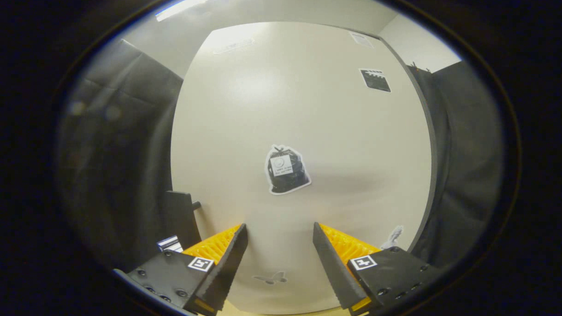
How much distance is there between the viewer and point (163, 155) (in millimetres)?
621

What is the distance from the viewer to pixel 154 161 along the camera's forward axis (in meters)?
0.558

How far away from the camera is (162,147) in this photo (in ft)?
2.019

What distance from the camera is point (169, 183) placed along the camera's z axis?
2.088 ft

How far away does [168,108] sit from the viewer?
643mm

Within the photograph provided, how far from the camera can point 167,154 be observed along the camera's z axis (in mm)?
645

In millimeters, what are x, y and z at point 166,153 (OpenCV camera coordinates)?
(-615, -39, 639)

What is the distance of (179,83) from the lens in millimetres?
691

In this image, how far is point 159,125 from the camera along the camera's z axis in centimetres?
59.3

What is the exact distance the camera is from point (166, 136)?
2.106 feet
